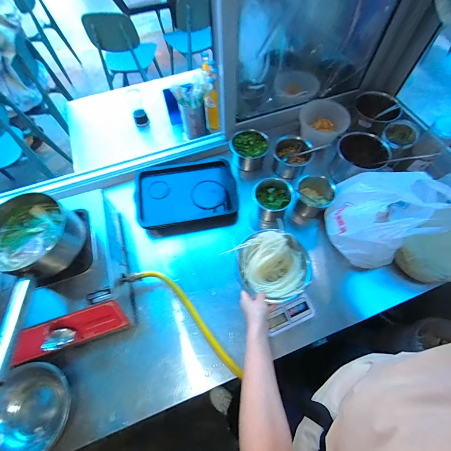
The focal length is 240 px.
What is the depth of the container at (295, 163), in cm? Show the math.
Endpoints: (291, 135), (291, 180)
Actual span ~ 15.2 cm
Apparent span = 180 - 135 = 45 px
Depth = focal length * actual span / apparent span = 240 * 15.2 / 45 = 81.1 cm
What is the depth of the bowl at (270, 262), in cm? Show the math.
Endpoints: (274, 229), (274, 303)
Actual span ~ 18.6 cm
Apparent span = 303 - 229 = 74 px
Depth = focal length * actual span / apparent span = 240 * 18.6 / 74 = 60.3 cm
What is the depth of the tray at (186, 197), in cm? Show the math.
Endpoints: (135, 205), (237, 190)
Actual span ~ 34.1 cm
Apparent span = sqrt((237 - 135)**2 + (205 - 190)**2) = 103 px
Depth = focal length * actual span / apparent span = 240 * 34.1 / 103 = 79.5 cm
